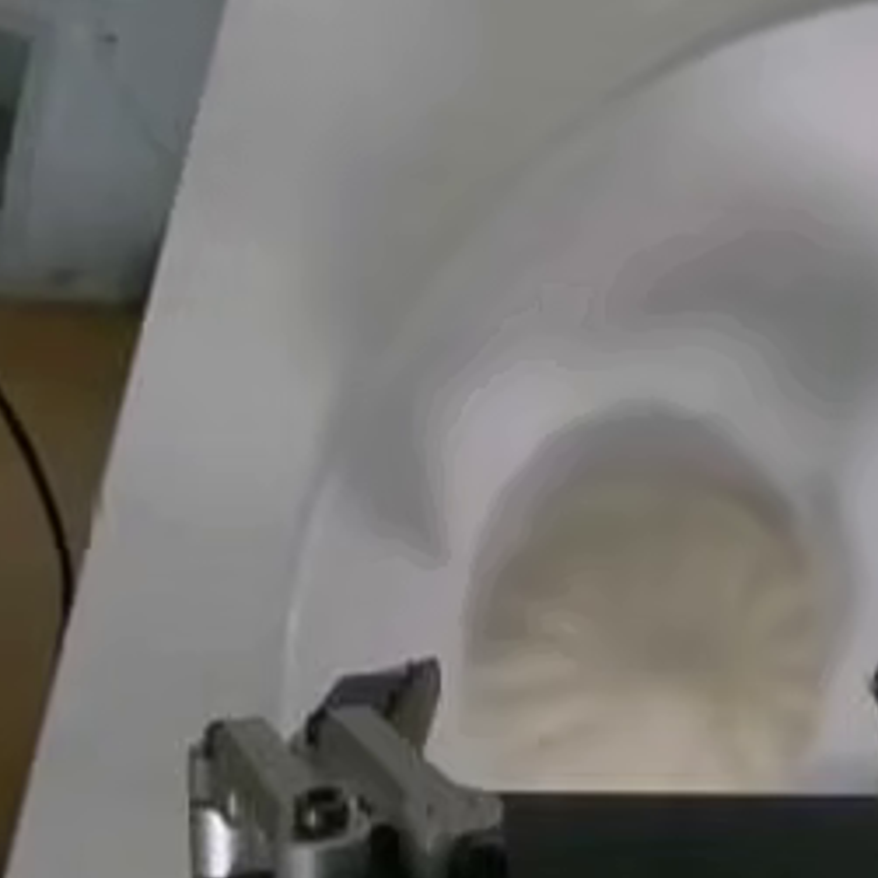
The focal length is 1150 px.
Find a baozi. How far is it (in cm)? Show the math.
Pixel: (648, 634)
Edges: (473, 621), (826, 632)
Span in pixels = √((826 - 473)² + (632 - 621)²) = 353 px
Actual span ≈ 7.5 cm
Distance = focal length × actual span / span in pixels = 1150 × 7.5 / 353 = 24.4 cm
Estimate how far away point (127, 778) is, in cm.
26.6
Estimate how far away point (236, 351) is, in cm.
27.5
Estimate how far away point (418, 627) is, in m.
0.261
